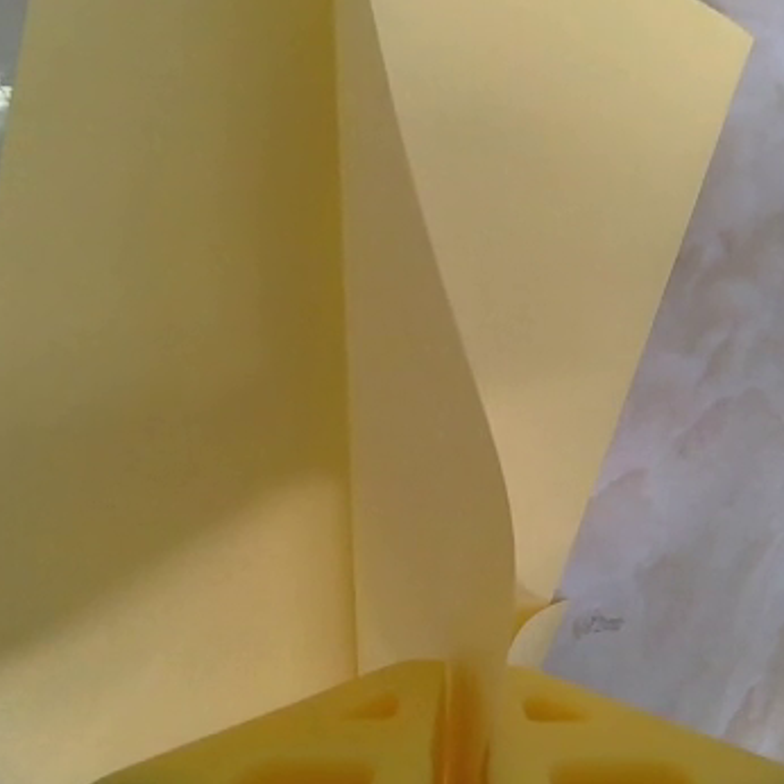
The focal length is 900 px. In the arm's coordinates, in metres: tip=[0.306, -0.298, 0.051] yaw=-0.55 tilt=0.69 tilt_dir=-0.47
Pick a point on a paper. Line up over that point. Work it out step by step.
Paper: at (363, 134)
Where the gripper would land: (297, 555)
Gap right in the picture ~ 0.014 m
Gap up in the picture ~ 0.053 m
Picture right, in the arm's axes = (cos(yaw), sin(yaw)) = (cos(-0.55), sin(-0.55)) = (0.853, -0.523)
Picture up, in the arm's axes = (-sin(yaw), cos(yaw)) = (0.523, 0.853)
Move = gap right * picture right + gap up * picture up = 0.014 * (0.853, -0.523) + 0.053 * (0.523, 0.853) = (0.040, 0.038) m
Target = tip + move = (0.306, -0.298) + (0.040, 0.038) = (0.346, -0.260) m
Length of the move = sqrt(0.040**2 + 0.038**2) = 0.055 m
Lined up before the move (within 0.02 m)? 0.055 >= 0.02, so no
